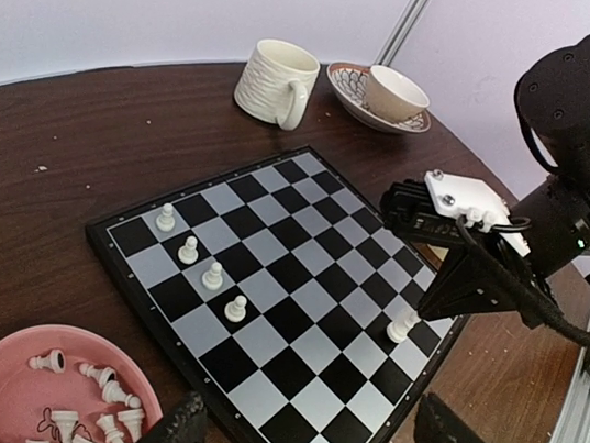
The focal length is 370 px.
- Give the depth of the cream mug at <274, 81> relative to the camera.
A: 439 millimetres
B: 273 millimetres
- A
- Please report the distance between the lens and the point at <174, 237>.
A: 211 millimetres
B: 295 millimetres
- B
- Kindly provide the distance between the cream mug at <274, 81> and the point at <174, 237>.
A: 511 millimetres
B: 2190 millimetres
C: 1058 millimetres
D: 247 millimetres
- D
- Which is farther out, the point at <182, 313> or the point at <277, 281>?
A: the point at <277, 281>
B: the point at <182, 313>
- A
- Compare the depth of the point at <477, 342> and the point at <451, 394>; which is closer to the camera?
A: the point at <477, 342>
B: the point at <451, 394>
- B
